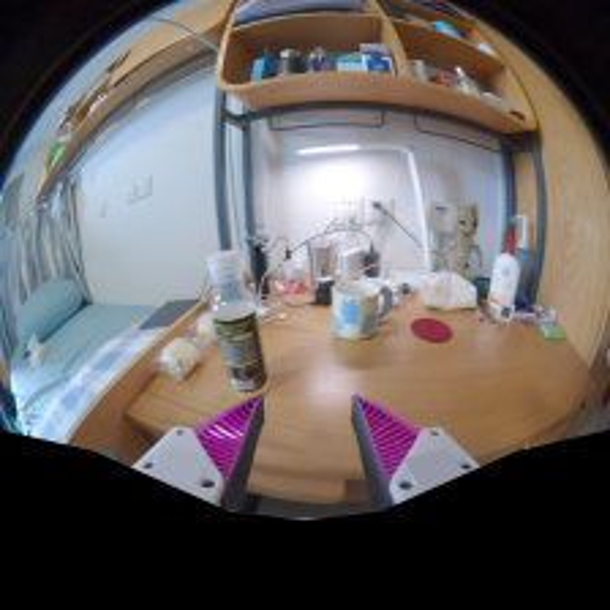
Where in the image do you see the mug, and how far from the camera (in cm)? [358, 309], 42 cm
Where in the image do you see a desk, and how far from the camera (in cm)? [409, 382], 33 cm
Point to the dark-labelled bottle, then give the depth in cm. [238, 336], 29 cm
